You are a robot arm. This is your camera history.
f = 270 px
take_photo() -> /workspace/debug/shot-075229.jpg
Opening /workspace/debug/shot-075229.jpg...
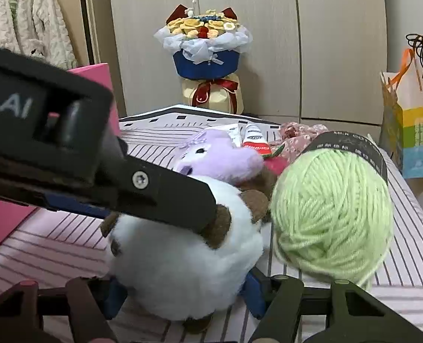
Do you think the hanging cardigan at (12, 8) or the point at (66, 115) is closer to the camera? The point at (66, 115)
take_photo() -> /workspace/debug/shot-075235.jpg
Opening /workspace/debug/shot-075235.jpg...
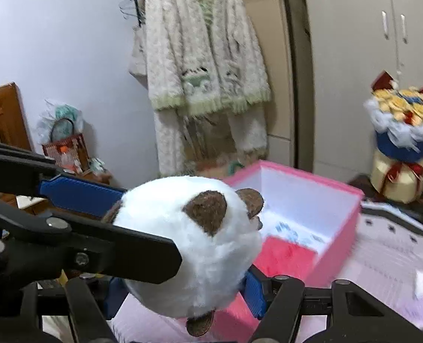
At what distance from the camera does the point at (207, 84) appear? 1.111 m
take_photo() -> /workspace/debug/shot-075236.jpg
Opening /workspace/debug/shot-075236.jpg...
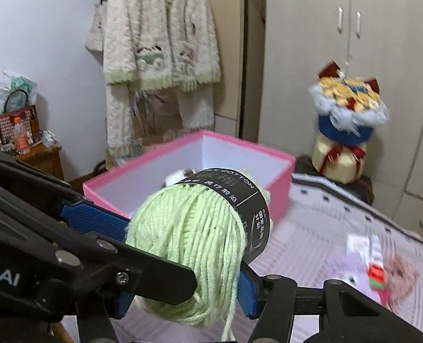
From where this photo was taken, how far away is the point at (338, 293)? 0.080 m
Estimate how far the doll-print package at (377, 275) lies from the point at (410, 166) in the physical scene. 0.820 m
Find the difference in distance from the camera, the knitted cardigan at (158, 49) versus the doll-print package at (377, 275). 0.733 m
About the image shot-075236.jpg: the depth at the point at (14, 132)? 1.039 m
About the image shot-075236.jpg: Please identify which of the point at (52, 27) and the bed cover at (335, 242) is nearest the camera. The bed cover at (335, 242)
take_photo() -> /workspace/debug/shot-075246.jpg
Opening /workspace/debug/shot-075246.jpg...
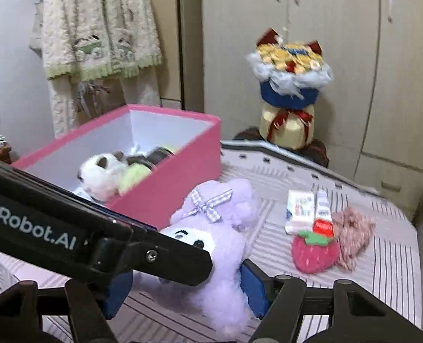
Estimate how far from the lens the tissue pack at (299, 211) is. 0.396 m
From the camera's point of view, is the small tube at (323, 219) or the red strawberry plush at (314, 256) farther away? The small tube
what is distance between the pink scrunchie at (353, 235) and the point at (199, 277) 0.282 m
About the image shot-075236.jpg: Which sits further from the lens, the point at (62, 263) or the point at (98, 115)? The point at (98, 115)
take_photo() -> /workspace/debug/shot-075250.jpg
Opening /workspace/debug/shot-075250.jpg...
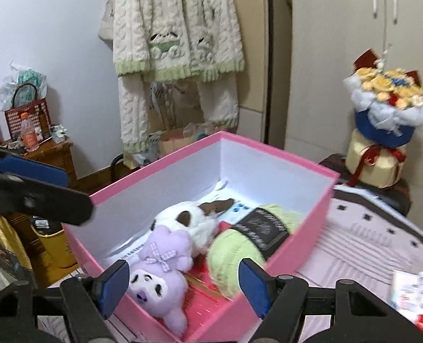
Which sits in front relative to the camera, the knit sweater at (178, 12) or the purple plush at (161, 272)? The purple plush
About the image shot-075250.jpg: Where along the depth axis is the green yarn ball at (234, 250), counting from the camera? 0.281 m
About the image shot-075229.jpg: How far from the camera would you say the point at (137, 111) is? 1.130 m
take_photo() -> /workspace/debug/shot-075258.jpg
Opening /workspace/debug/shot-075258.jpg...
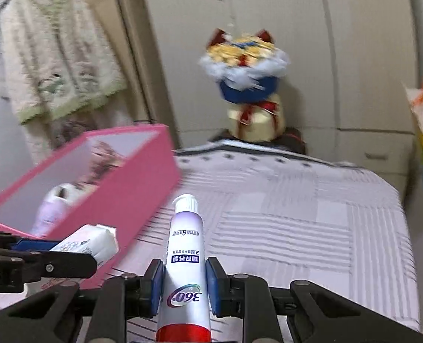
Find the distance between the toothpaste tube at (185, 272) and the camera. 0.123 m
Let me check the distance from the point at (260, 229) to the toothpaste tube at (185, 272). 0.263 m
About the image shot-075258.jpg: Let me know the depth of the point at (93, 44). 1.142 m
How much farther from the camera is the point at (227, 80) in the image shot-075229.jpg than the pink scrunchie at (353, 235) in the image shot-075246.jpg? 0.503 m
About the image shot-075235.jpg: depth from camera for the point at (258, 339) 0.057 m
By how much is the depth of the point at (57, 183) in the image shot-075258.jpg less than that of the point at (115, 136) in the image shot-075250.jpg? 1.237 m
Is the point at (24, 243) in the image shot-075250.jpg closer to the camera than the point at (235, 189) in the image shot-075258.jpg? Nope
